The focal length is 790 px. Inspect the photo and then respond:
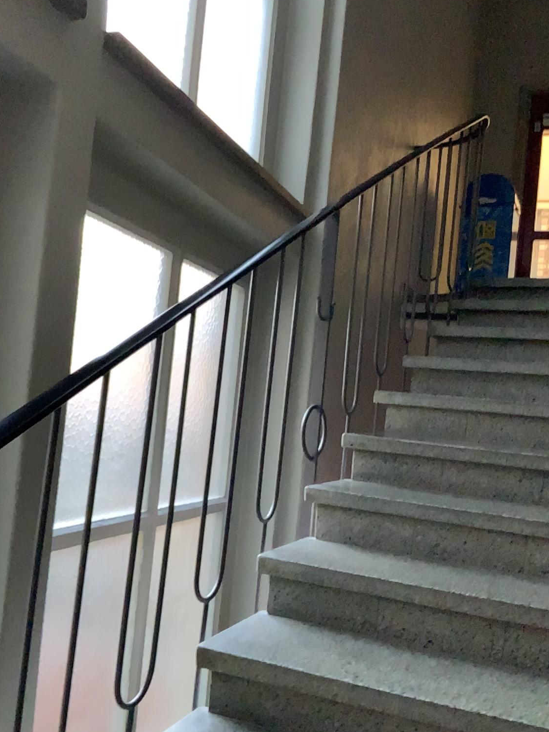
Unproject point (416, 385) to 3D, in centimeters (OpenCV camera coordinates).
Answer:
(57, 8, 317)

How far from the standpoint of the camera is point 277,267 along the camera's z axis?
7.10 feet

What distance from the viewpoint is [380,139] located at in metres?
4.28

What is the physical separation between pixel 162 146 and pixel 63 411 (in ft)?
2.69

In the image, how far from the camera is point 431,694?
64.4 inches

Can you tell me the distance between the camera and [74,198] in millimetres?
1691

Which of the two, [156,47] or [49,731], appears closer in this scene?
[49,731]

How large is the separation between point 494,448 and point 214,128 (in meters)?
1.39

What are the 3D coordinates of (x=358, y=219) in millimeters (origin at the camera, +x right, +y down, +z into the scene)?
(295, -514, 2780)

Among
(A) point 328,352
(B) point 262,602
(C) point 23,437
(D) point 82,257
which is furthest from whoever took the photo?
(A) point 328,352

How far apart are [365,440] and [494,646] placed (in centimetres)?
96

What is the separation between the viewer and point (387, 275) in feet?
10.3

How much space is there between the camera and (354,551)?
2236 mm

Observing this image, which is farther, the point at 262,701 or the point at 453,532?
the point at 453,532

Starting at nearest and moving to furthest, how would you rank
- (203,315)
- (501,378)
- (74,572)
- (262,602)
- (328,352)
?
(74,572) → (203,315) → (262,602) → (328,352) → (501,378)

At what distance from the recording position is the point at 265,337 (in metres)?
2.18

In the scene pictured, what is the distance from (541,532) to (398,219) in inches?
58.3

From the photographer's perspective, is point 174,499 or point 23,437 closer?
point 23,437

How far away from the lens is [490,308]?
3745mm

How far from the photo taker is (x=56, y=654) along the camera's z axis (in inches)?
66.5

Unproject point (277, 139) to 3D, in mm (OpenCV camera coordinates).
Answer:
(11, -927, 3226)

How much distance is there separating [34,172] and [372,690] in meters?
1.30

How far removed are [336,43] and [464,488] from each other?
191 cm
